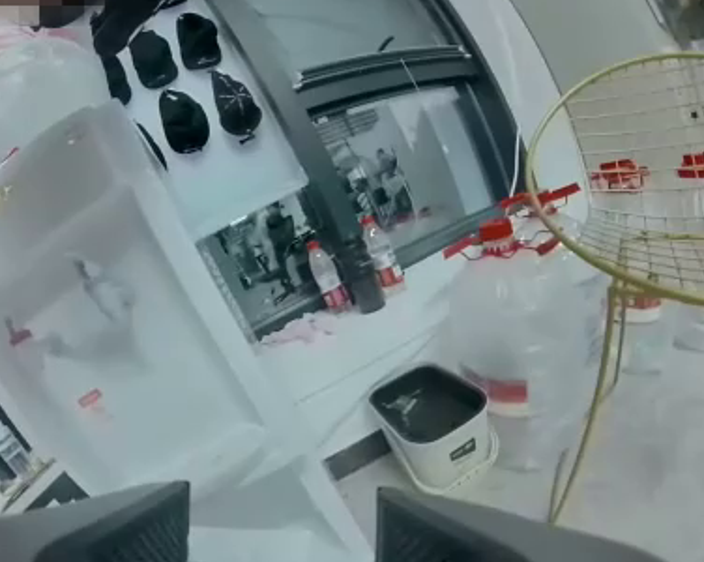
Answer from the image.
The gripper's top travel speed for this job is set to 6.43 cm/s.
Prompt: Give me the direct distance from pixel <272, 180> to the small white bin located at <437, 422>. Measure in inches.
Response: 34.4 in

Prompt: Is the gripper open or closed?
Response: Open, with a gap between the jaws.

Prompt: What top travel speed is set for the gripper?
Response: The top travel speed is set to 6.43 cm/s.

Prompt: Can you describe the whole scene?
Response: The view is tilted and shows an indoor area with a window, several black caps on a white surface, and two bottles with red caps on a white ledge. A white bucket with a dark inside sits on the floor near large clear containers with red tops. A gold wire basket is on the right and a big white open container is on the left.

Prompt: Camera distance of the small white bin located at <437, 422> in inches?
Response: 23.7 in

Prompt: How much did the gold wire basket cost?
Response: The photo can't tell me what the basket cost.

